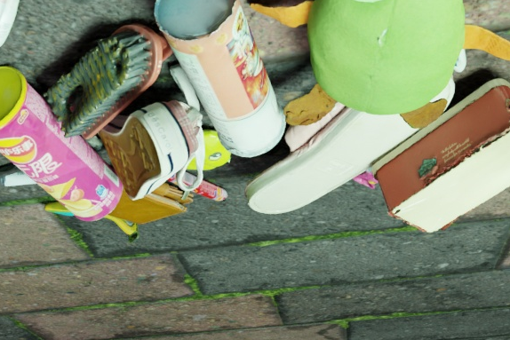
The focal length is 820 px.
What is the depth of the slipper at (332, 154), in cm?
86.3
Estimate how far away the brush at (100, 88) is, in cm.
75.1
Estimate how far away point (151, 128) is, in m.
0.758
